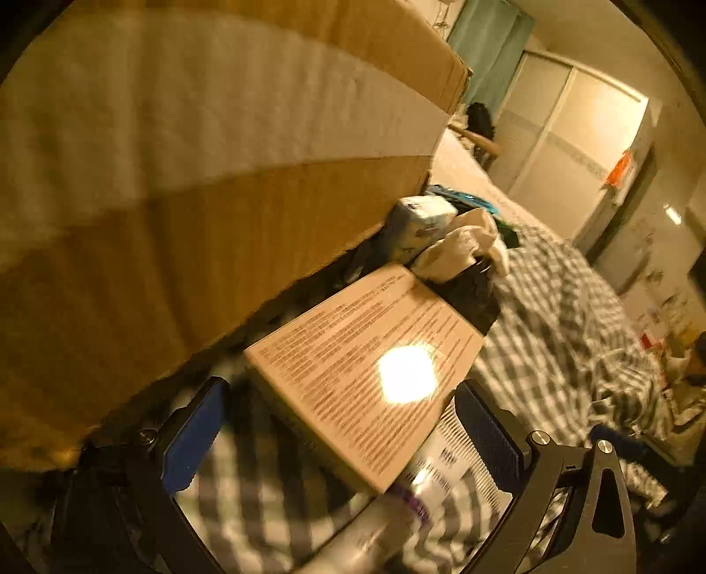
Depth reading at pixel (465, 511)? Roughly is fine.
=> 9 cm or so.
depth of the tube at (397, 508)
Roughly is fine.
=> Roughly 9 cm.
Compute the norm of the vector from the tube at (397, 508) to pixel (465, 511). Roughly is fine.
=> Estimated: 4 cm.
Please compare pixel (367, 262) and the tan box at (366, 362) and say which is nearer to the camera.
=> the tan box at (366, 362)
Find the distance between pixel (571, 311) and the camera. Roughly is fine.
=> I'd estimate 21 cm.
